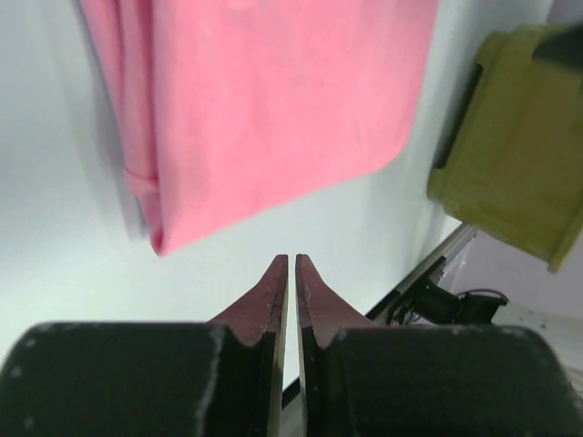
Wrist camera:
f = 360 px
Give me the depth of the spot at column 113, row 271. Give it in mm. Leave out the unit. 178
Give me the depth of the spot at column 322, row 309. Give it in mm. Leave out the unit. 89
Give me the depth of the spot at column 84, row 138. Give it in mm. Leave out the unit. 142
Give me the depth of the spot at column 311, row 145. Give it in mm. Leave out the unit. 224
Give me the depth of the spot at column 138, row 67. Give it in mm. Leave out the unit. 132
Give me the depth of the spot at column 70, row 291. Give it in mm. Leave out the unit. 165
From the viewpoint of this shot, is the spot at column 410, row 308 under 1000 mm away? Yes
